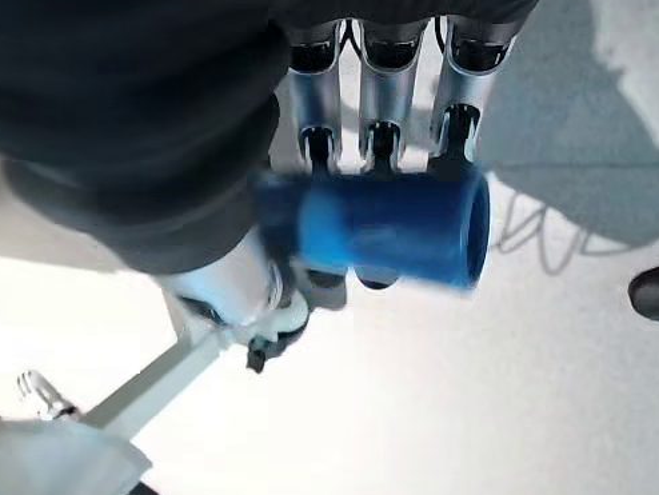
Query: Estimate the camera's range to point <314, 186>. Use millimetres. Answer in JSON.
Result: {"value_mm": 152}
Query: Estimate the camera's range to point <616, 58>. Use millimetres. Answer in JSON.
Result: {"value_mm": 399}
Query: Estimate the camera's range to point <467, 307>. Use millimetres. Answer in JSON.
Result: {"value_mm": 556}
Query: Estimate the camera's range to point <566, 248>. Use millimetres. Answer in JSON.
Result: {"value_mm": 484}
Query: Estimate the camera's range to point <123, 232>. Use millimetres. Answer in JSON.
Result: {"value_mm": 77}
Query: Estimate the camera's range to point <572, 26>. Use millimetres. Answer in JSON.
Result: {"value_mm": 403}
